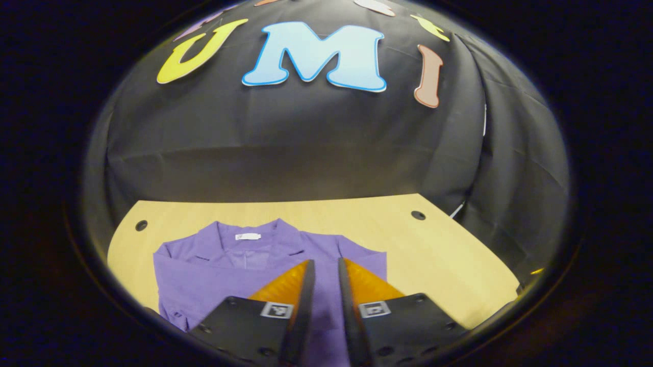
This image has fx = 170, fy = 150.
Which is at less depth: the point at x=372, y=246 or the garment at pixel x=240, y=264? That would be the garment at pixel x=240, y=264.
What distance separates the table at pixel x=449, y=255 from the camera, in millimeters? Roughly 302 millimeters from the viewpoint.
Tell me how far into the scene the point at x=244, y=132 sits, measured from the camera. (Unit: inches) The depth is 14.4 inches.
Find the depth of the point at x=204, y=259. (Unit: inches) About 8.9 inches from the camera.
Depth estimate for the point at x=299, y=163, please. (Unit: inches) About 17.7 inches from the camera.
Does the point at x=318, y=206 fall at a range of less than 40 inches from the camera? Yes.
